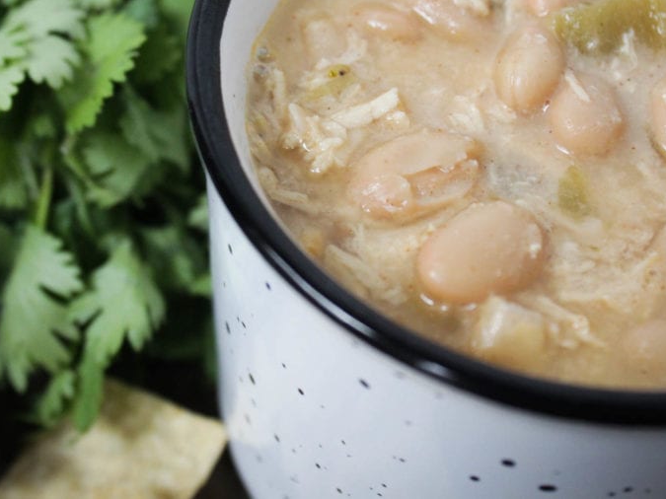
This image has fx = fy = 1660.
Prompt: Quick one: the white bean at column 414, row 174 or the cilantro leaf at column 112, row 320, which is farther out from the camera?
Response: the cilantro leaf

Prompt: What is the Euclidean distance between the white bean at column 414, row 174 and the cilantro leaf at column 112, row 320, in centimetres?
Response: 5.9 centimeters

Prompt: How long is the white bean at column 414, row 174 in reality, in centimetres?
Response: 1.6 centimeters

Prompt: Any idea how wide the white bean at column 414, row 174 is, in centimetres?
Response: 0.9 centimeters

